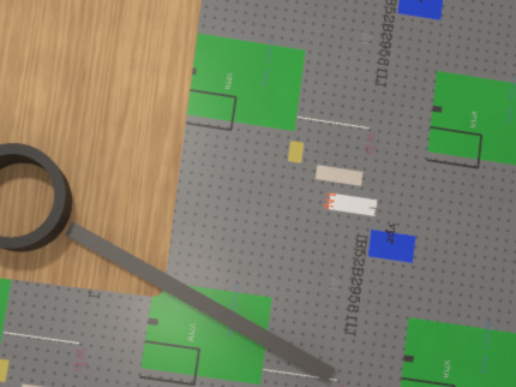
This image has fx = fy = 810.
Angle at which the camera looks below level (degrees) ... 80
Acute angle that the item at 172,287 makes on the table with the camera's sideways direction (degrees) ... 29
